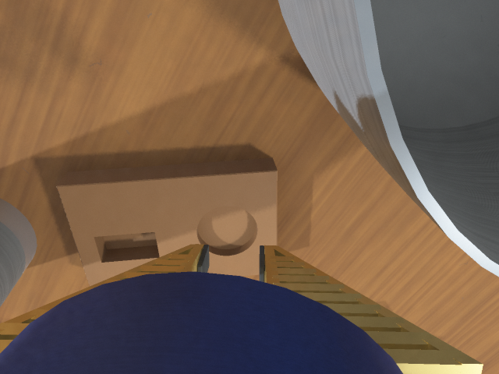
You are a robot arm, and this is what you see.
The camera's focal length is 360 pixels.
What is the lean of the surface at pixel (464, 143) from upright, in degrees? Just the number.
7
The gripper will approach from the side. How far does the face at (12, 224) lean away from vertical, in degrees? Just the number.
0
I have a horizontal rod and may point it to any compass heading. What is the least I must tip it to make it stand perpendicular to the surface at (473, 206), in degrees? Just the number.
3
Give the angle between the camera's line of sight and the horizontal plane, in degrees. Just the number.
61
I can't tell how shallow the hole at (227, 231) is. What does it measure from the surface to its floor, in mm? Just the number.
6
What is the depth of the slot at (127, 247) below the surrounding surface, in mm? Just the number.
12
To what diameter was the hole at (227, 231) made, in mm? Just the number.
34
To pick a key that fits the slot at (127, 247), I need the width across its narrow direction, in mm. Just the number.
18
